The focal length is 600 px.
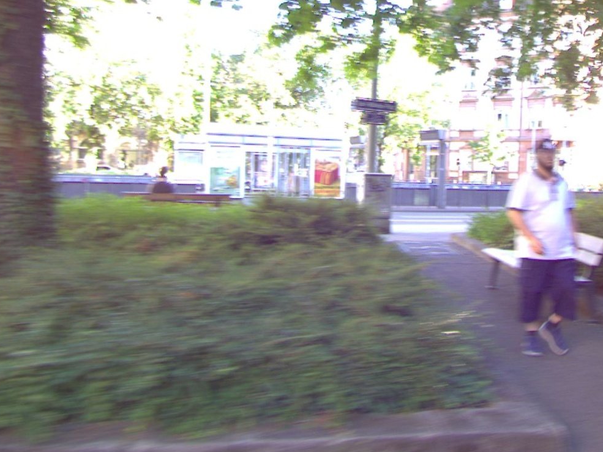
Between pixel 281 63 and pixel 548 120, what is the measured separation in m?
24.7

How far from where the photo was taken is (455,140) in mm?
56357

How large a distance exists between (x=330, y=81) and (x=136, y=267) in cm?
3953

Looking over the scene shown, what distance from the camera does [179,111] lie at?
41.4 m

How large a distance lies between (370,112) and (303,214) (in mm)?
7393

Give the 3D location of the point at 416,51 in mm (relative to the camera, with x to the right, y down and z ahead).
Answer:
(1865, -2716, 9470)

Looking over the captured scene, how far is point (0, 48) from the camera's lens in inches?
211

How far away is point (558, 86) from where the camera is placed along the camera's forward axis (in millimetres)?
14248

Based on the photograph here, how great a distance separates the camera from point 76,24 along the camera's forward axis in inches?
426

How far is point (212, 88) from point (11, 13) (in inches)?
1559

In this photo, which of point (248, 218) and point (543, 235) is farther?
point (248, 218)

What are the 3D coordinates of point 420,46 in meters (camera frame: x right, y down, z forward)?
(1.90, -2.75, 9.37)

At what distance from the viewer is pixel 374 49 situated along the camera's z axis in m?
9.32

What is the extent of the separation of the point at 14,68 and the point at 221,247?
274cm

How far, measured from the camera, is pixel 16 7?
5.41 meters

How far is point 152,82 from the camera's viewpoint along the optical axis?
124 ft

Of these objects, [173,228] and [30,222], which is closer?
[30,222]

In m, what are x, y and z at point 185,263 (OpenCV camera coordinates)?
(-1.02, 0.31, 5.52)

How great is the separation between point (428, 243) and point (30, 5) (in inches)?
289

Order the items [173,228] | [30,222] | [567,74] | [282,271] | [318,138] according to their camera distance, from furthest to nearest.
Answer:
[318,138]
[567,74]
[173,228]
[30,222]
[282,271]

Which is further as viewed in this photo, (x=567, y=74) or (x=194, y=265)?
(x=567, y=74)

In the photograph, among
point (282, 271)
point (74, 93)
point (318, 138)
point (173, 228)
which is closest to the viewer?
point (282, 271)

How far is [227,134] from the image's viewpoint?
21.7m
